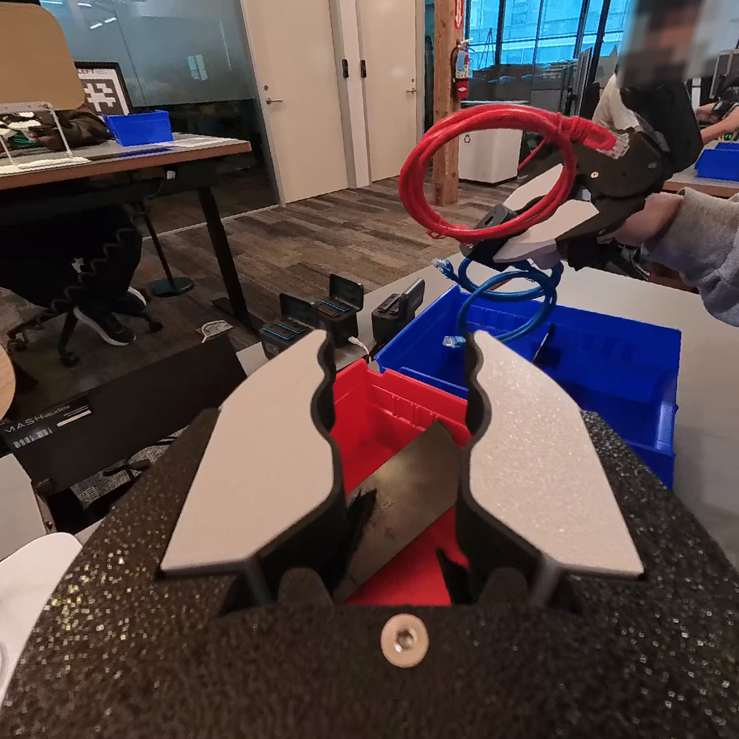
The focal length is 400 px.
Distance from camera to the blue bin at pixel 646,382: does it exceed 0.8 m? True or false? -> False.
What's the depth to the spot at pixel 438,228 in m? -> 0.305 m.
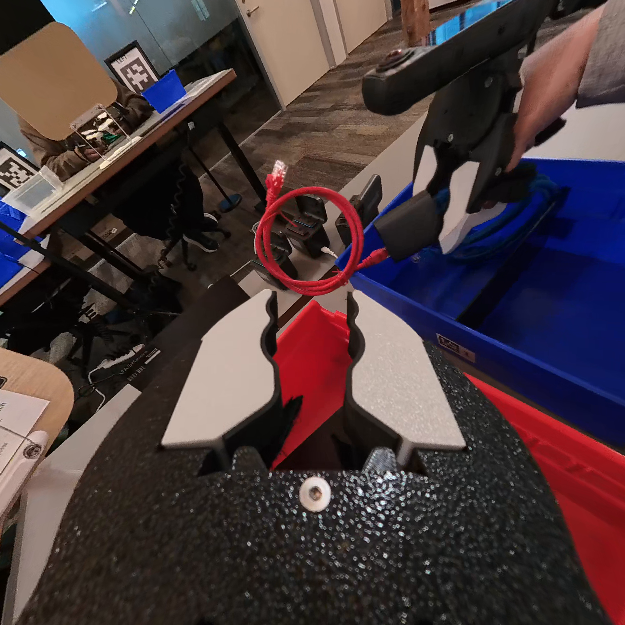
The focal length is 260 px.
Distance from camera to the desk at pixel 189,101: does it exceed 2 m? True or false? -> False.
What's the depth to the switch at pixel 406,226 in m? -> 0.275 m.
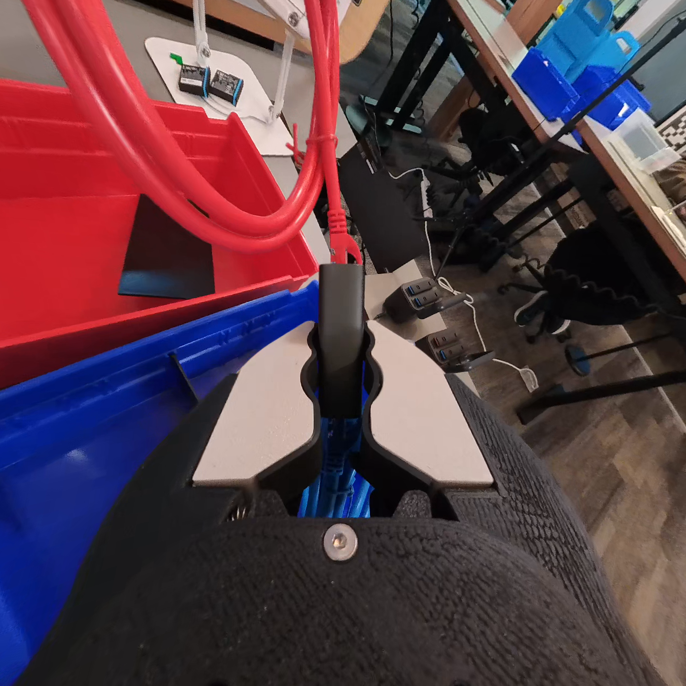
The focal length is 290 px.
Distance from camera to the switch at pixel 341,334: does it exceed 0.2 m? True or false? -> False.
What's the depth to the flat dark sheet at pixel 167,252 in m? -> 0.287 m.
